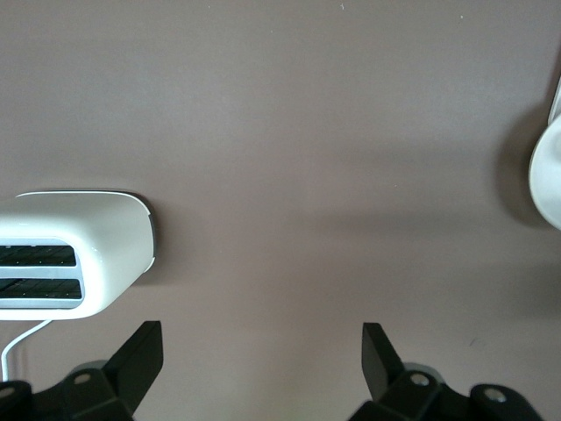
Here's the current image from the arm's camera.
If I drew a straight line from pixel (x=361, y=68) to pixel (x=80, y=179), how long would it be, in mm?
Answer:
Just about 455 millimeters.
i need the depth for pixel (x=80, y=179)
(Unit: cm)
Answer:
Approximately 52.4 centimeters.
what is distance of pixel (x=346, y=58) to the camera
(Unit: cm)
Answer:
Somewhere near 47.6 centimeters.
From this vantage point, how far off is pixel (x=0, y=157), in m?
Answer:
Estimated at 0.517 meters.
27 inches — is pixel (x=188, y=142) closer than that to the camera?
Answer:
Yes
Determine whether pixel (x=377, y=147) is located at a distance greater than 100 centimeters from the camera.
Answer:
No
